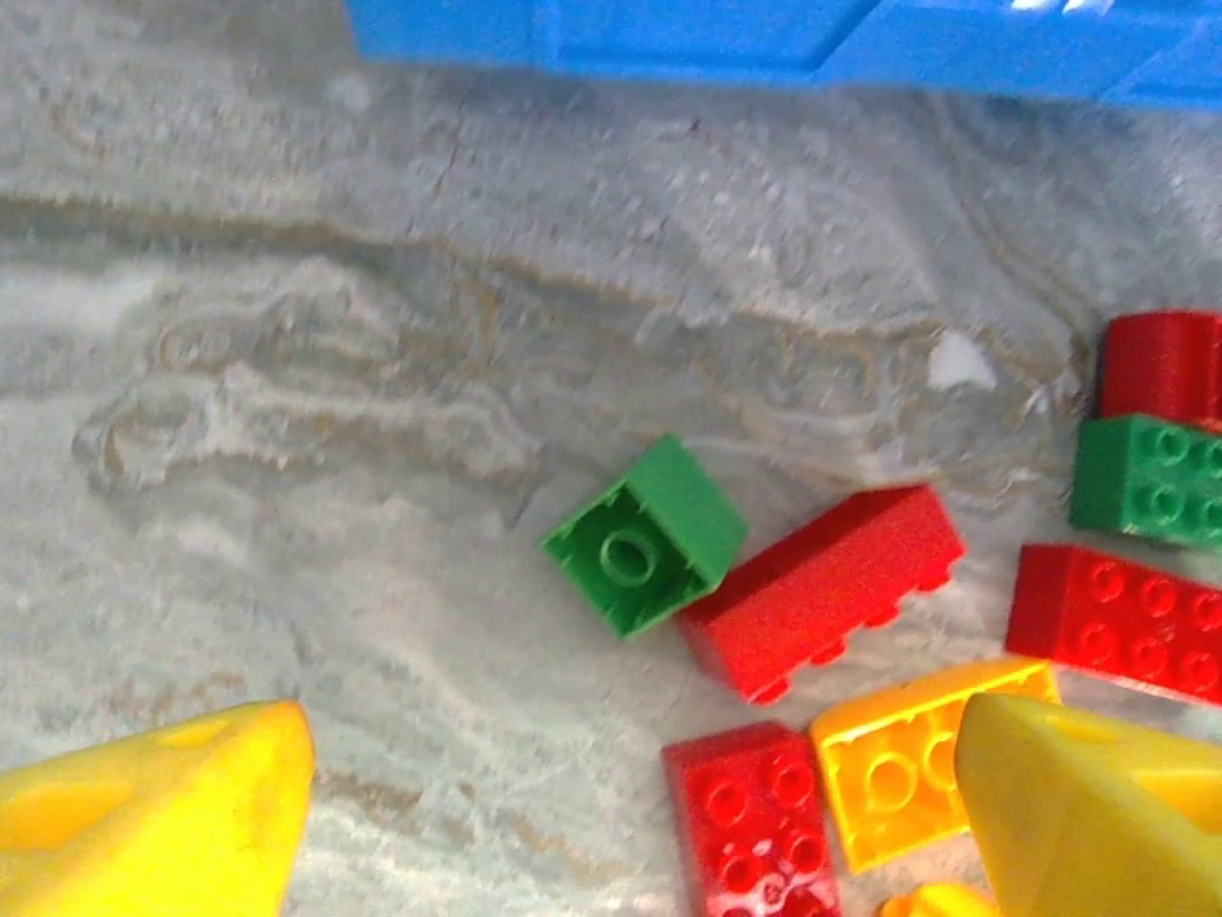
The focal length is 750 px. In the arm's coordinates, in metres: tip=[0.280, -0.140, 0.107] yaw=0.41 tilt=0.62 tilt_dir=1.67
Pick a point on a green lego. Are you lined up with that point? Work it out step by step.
Green lego: pixel (655, 543)
Spot straight below the gripper: (549, 655)
Offset right in the picture ≈ 0.020 m
Offset up in the picture ≈ 0.027 m
Picture right, in the arm's axes = (cos(yaw), sin(yaw)) = (cos(0.41), sin(0.41)) = (0.917, 0.399)
Picture up, in the arm's axes = (-sin(yaw), cos(yaw)) = (-0.399, 0.917)
Move = offset right × picture right + offset up × picture up = 0.020 × (0.917, 0.399) + 0.027 × (-0.399, 0.917) = (0.008, 0.033) m
Target = tip + move = (0.280, -0.140) + (0.008, 0.033) = (0.288, -0.107) m
Distance to move = √(0.008² + 0.033²) = 0.034 m
Lined up (within 0.02 m)? 0.034 ≥ 0.02, so no
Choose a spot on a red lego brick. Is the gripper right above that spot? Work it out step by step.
Red lego brick: pixel (783, 612)
Spot straight below the gripper: (549, 655)
Offset right in the picture ≈ 0.047 m
Offset up in the picture ≈ 0.012 m
Picture right, in the arm's axes = (cos(yaw), sin(yaw)) = (cos(0.41), sin(0.41)) = (0.917, 0.399)
Picture up, in the arm's axes = (-sin(yaw), cos(yaw)) = (-0.399, 0.917)
Move = offset right × picture right + offset up × picture up = 0.047 × (0.917, 0.399) + 0.012 × (-0.399, 0.917) = (0.038, 0.030) m
Target = tip + move = (0.280, -0.140) + (0.038, 0.030) = (0.318, -0.110) m
Distance to move = √(0.038² + 0.030²) = 0.048 m
Lined up (within 0.02 m)? 0.048 ≥ 0.02, so no
